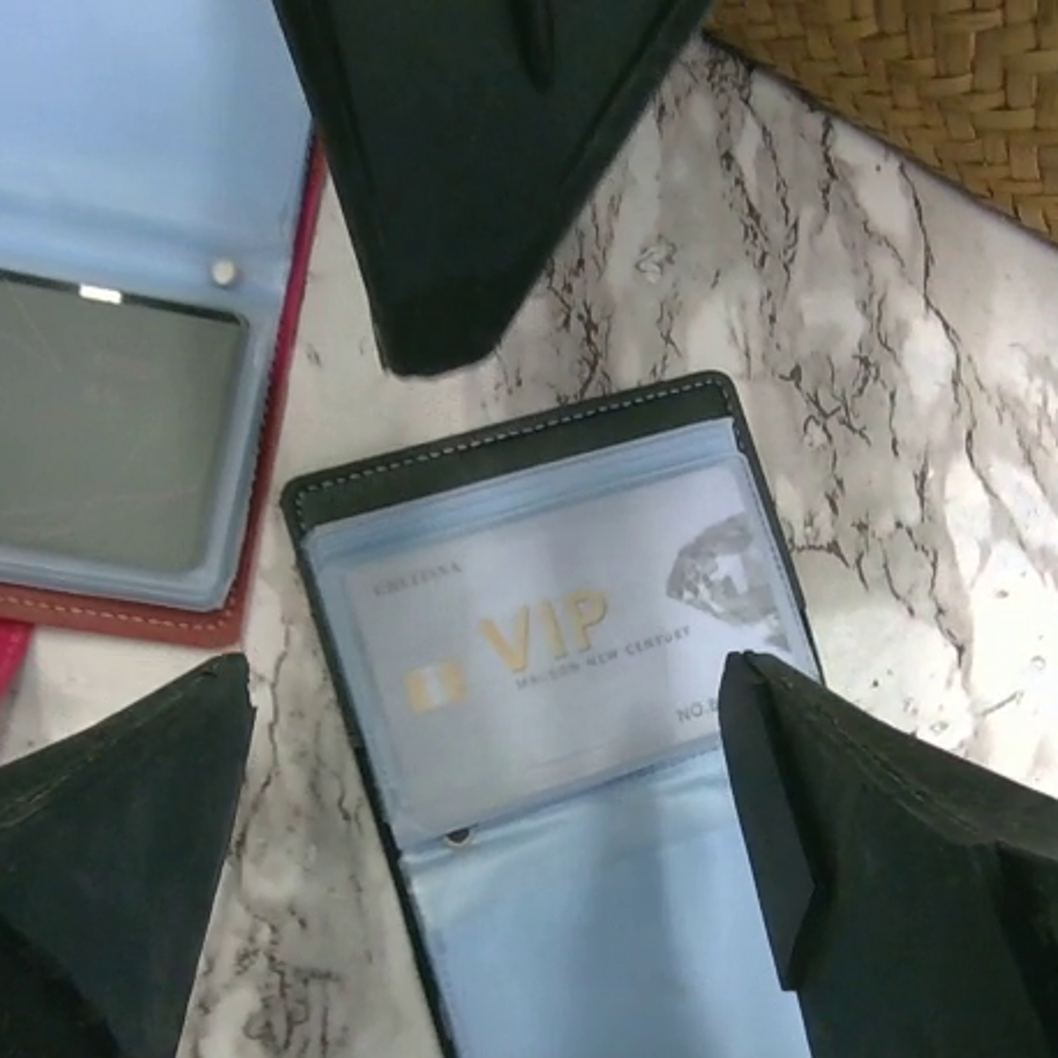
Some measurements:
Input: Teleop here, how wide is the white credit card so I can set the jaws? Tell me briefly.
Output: Something like 5.6 cm.
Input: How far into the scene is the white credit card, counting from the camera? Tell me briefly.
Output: Maybe 18.8 cm.
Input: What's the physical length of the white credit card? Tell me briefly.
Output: About 9.5 cm.
